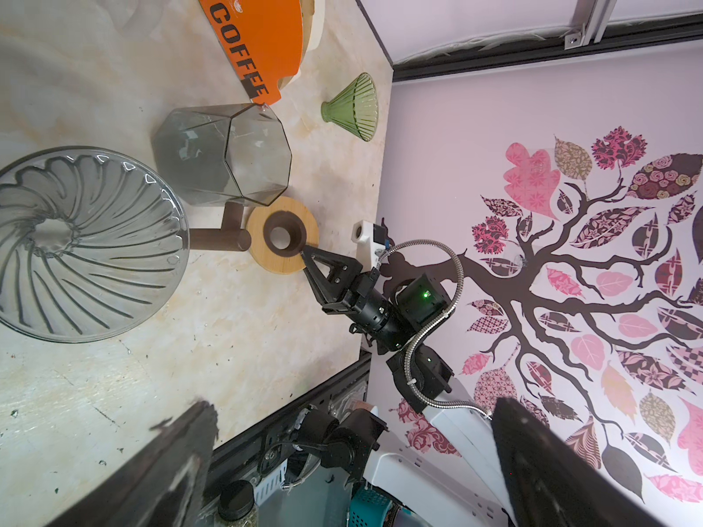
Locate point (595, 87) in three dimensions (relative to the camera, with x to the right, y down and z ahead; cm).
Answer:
(51.6, -35.0, 60.5)

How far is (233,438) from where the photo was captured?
16.47 inches

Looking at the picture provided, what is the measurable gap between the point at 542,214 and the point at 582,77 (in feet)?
0.933

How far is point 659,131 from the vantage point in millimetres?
558

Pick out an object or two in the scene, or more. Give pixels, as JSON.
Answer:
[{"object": "flat wooden ring", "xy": [263, 255]}]

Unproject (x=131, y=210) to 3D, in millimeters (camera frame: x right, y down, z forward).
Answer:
(-159, -36, 211)

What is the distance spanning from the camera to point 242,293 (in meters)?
0.394

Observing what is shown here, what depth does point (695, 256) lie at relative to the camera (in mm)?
535

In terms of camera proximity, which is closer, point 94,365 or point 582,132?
point 94,365

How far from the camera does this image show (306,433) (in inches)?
20.09

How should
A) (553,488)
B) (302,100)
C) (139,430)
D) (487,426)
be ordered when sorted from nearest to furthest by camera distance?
(553,488), (139,430), (487,426), (302,100)

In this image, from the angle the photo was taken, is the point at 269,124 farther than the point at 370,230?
No

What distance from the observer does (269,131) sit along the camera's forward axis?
0.269 m

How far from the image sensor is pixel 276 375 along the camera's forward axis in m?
0.480

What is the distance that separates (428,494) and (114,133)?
1.726 feet

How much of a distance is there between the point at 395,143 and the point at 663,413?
775 mm

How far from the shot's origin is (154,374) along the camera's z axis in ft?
0.999

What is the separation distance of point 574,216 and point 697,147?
21.9cm
